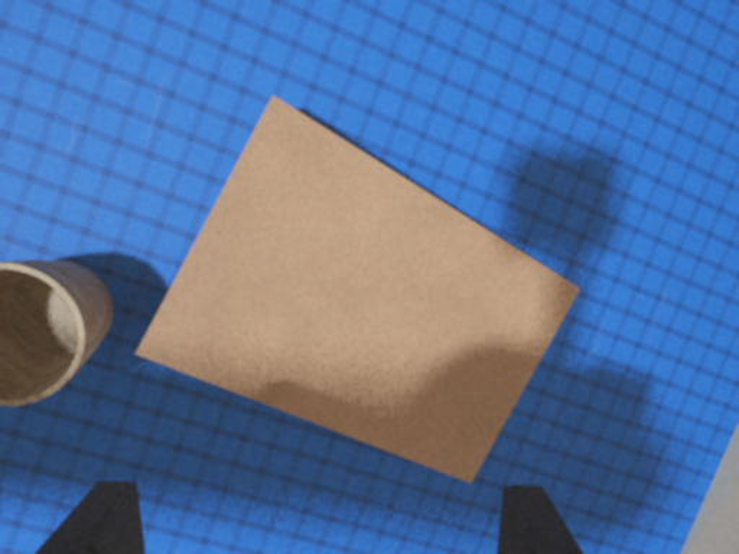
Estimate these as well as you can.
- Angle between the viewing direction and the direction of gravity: 12°
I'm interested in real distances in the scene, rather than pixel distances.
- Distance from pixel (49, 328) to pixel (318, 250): 11.3 cm
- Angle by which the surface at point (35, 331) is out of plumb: 90°
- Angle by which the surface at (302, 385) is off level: 10°
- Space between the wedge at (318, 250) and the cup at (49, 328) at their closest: 1.4 cm
